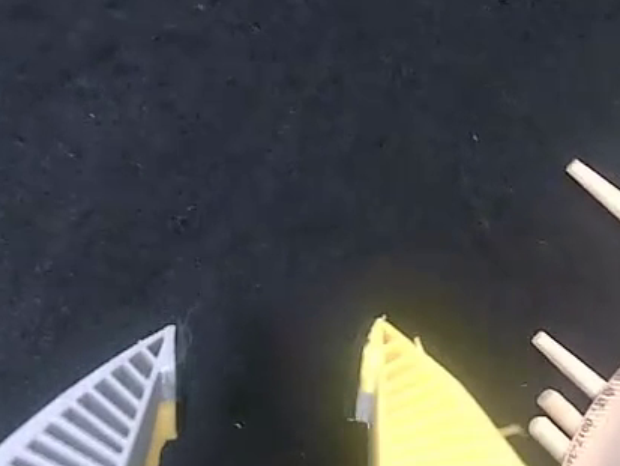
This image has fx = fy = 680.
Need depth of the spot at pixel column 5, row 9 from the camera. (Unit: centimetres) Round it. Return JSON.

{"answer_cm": 16}

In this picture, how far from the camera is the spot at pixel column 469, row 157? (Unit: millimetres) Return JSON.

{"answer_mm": 180}

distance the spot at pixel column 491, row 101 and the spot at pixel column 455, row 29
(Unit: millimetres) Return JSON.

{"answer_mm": 21}

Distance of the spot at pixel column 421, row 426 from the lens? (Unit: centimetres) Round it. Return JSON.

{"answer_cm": 10}

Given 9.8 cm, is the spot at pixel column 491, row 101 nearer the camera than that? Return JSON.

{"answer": false}

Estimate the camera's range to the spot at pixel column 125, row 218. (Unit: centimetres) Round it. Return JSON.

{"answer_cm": 15}

